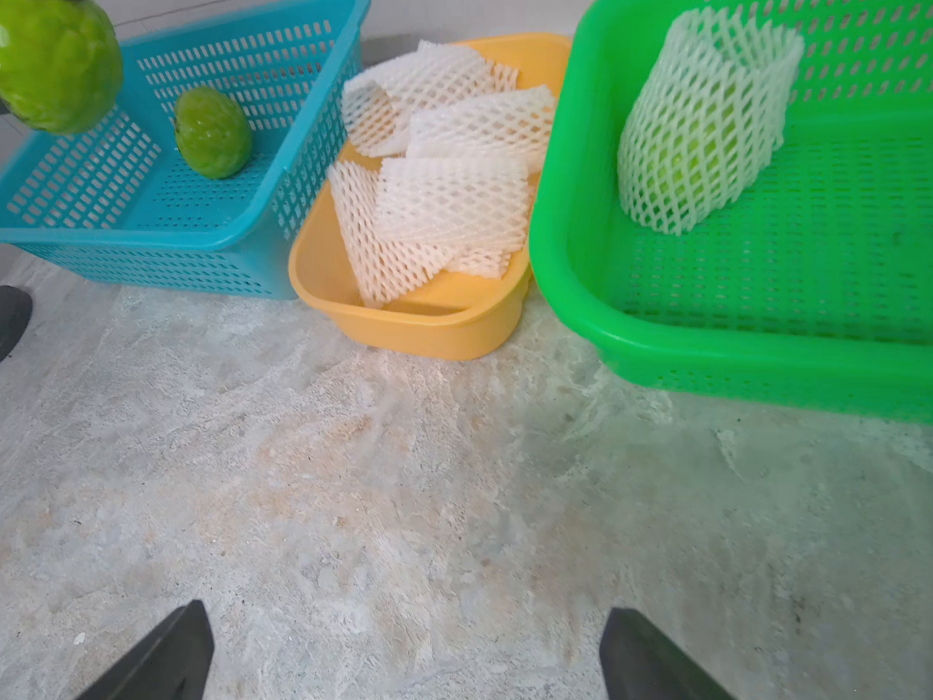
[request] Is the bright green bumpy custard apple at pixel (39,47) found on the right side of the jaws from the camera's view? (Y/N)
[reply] N
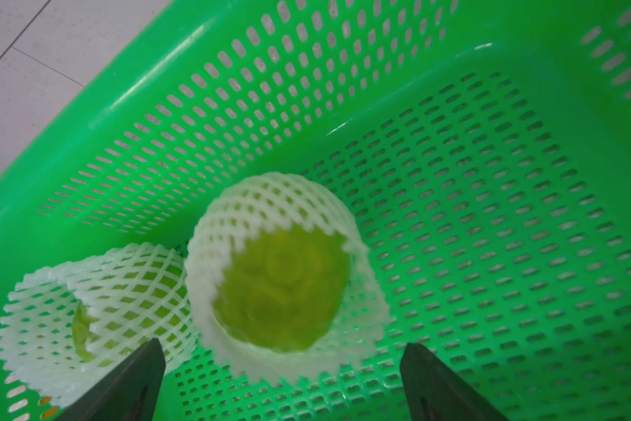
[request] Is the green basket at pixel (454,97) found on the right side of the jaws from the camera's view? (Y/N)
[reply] Y
